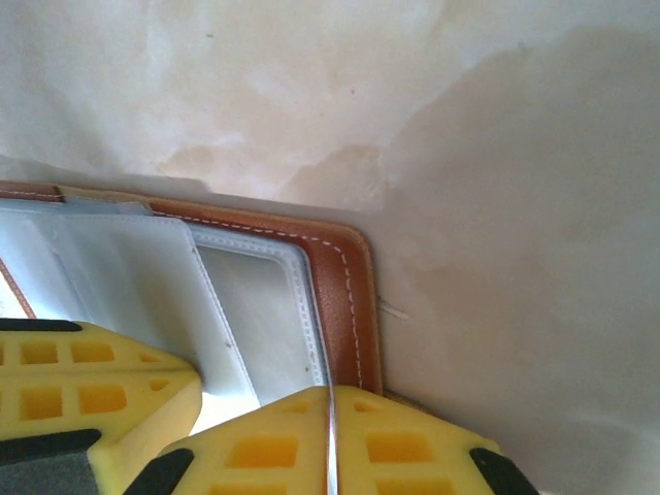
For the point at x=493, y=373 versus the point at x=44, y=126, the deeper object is the point at x=44, y=126.
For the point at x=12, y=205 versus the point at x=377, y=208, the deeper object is the point at x=12, y=205.
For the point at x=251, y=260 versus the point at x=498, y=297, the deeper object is the point at x=251, y=260.
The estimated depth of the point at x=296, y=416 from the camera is 0.075 meters.
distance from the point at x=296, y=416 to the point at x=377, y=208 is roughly 0.041 meters
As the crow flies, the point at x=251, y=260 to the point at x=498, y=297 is 0.051 meters.
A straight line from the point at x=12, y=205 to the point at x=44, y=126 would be 0.040 meters long.
